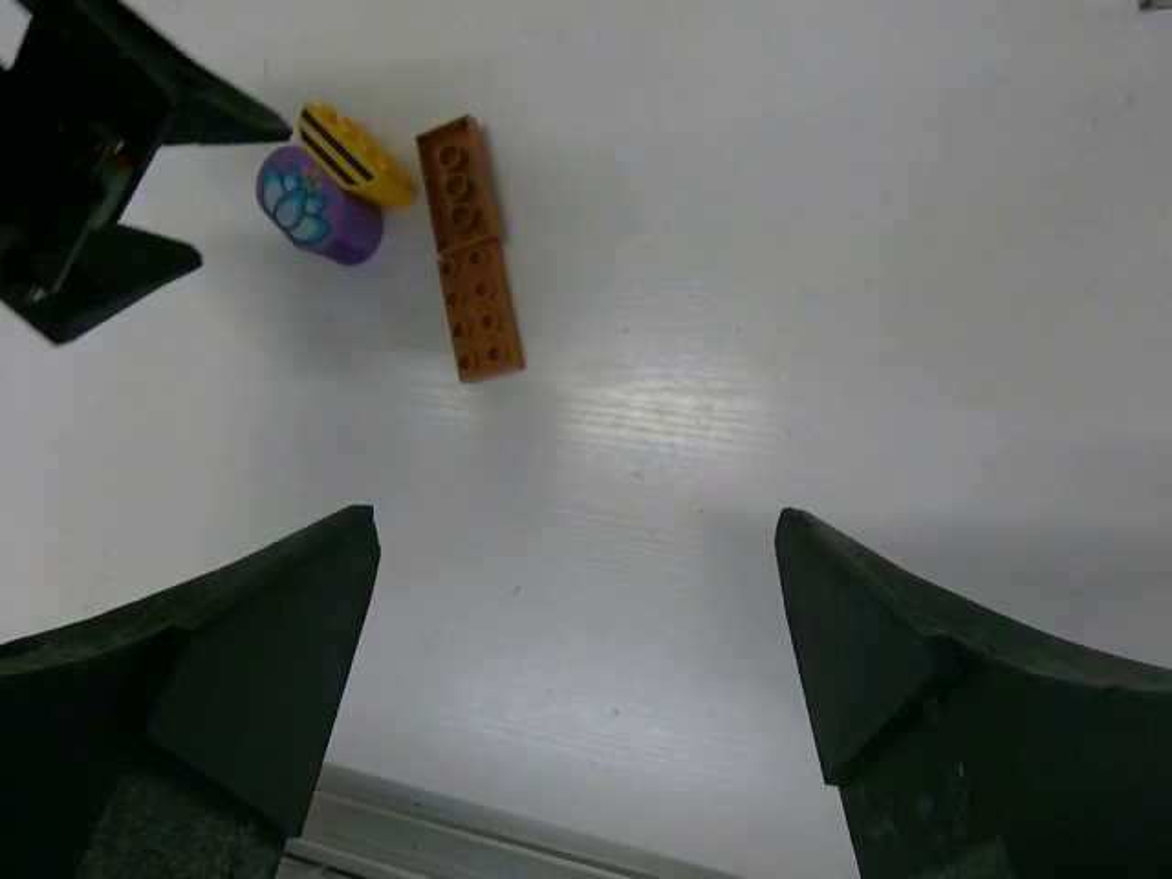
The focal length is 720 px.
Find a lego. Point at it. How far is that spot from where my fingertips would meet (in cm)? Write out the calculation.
Where the fingertips would meet: pixel (573, 527), depth ~ 14.9 cm
Lego: pixel (339, 145), depth ~ 35.0 cm
Forward = object depth - fingertip depth = 35.0 - 14.9 = 20.1 cm
Right of the fingertips ~ -12.3 cm
Down from the fingertips ~ -16.1 cm
Total distance = sqrt(forward**2 + right**2 + down**2) = sqrt(20.1**2 + (-12.3)**2 + (-16.1)**2) = 28.5 cm
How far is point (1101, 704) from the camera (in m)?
0.053
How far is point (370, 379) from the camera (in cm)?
37.7
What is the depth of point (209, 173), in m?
0.418
